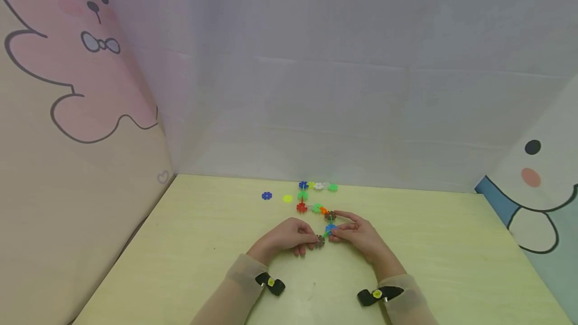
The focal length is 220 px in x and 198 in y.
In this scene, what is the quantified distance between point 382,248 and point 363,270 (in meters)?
0.08

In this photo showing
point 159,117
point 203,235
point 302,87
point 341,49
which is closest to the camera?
point 341,49

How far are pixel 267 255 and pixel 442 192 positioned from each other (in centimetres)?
56.6

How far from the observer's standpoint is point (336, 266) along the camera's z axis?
0.51m

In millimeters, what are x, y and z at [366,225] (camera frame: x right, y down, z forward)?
(186, 170, 527)

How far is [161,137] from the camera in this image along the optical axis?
689 millimetres

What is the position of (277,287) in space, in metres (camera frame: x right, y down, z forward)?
(-0.027, 0.298, 0.462)

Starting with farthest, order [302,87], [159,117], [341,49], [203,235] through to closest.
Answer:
[159,117] → [203,235] → [302,87] → [341,49]

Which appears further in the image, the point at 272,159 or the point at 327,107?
the point at 272,159

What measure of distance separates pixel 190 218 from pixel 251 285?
297 millimetres

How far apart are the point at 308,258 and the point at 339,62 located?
0.51 metres

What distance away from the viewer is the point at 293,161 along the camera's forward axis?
65.0 centimetres

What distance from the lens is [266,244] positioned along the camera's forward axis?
0.47m

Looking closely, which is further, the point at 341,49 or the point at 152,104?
the point at 152,104

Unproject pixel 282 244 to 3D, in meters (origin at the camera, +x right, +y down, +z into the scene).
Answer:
(-0.018, 0.202, 0.480)

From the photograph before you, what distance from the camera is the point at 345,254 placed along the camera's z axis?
0.53m

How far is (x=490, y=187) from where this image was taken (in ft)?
2.04

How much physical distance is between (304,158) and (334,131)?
126 mm

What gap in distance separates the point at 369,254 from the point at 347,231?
0.07 metres

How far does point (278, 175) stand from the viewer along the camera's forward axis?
690 mm

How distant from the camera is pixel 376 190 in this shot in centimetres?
67.2

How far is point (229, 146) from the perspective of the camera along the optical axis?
25.36 inches

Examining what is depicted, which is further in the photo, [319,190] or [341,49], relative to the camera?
[319,190]
